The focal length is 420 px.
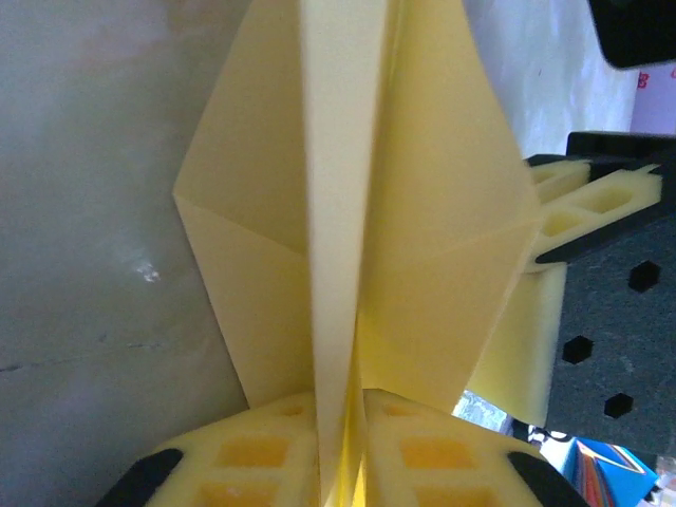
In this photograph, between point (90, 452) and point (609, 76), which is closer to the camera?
point (90, 452)

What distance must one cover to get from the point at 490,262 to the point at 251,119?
4.7 cm

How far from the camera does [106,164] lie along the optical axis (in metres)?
0.055

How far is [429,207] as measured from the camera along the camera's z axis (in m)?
0.073

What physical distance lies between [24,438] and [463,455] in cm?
6.3

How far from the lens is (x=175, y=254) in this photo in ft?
0.213

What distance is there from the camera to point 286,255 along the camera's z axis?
6.9 cm

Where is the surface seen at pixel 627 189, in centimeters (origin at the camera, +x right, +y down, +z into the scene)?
(6.0, -1.3, 8.5)

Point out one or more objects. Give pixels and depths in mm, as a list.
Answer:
- folded layers (423, 211): 73 mm

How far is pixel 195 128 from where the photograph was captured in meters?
0.063

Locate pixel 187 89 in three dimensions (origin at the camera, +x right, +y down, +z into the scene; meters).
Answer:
(-0.022, -0.024, 0.061)

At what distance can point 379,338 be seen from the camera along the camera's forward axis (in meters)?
0.086

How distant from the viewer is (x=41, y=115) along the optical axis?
0.158 ft

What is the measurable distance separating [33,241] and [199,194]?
0.022m

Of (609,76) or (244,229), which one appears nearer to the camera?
(244,229)

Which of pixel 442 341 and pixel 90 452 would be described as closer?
pixel 90 452

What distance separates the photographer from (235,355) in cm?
7.7

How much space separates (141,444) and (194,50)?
62 millimetres
